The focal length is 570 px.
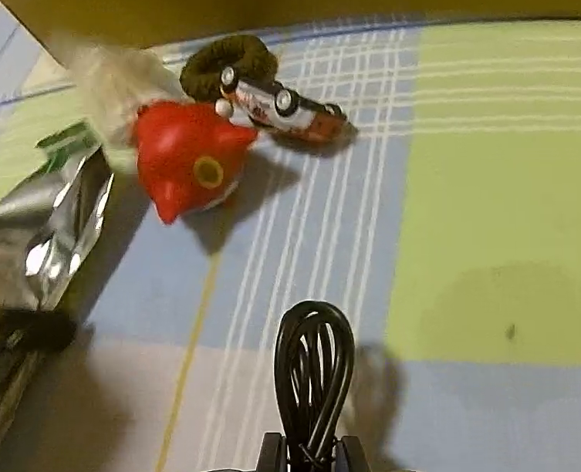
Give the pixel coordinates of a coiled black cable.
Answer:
(312, 365)

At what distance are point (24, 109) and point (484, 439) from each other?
35.5cm

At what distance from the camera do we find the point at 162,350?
0.221 metres

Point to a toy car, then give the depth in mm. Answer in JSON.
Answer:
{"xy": [285, 106], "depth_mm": 227}

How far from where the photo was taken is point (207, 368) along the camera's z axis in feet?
0.686

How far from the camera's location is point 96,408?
0.718 ft

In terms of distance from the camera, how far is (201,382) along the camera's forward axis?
20.7cm

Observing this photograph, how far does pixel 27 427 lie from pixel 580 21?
1.024 feet

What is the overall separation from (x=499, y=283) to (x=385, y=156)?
0.074m

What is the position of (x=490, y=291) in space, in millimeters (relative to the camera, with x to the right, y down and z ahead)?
(67, 17, 185)

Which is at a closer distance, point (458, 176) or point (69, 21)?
point (458, 176)

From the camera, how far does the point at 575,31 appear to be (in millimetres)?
230

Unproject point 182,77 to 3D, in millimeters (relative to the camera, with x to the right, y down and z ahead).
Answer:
(-56, -84, 293)

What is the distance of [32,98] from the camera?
0.371 meters

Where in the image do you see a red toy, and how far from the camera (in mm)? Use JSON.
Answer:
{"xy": [188, 156], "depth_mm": 220}

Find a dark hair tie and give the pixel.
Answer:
(238, 59)

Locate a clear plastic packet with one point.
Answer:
(115, 87)

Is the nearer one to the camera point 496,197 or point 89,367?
point 496,197

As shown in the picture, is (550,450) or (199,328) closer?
(550,450)

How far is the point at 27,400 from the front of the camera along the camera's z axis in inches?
9.25

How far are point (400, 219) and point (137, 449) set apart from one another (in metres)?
0.131

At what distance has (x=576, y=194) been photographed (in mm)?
191
